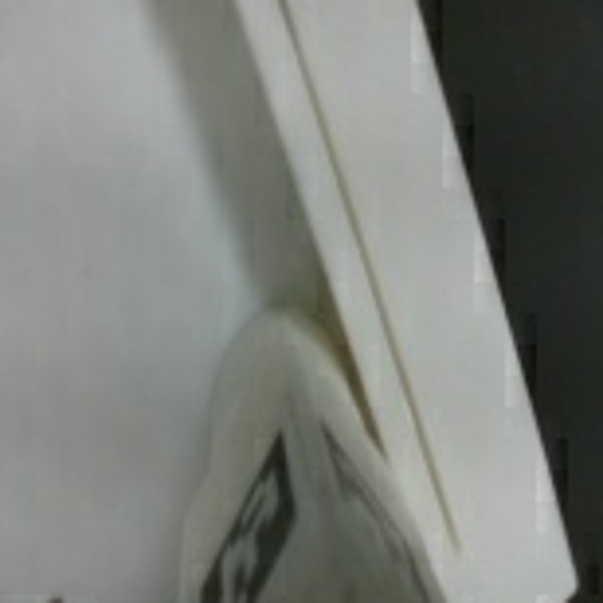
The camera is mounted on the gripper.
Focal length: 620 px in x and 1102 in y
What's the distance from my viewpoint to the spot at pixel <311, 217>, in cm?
11.8 centimetres
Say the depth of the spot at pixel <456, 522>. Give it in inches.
5.1 inches
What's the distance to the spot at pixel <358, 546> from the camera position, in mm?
70 millimetres
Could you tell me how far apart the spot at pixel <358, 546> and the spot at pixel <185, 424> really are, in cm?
8.3 centimetres
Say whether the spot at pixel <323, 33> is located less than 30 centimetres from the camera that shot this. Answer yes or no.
yes
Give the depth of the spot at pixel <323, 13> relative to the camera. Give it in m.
0.114 metres
